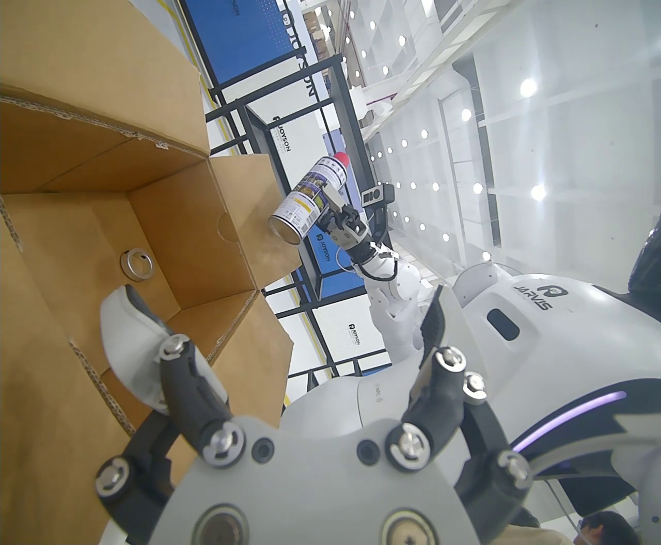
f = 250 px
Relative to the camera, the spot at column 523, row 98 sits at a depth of 388 centimeters.
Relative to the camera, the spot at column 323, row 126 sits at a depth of 279 centimeters.
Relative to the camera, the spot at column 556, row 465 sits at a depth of 27 centimeters.
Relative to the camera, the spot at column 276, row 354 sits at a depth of 39 centimeters.
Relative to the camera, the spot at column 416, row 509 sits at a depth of 5 centimeters.
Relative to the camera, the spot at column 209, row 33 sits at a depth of 240 centimeters.
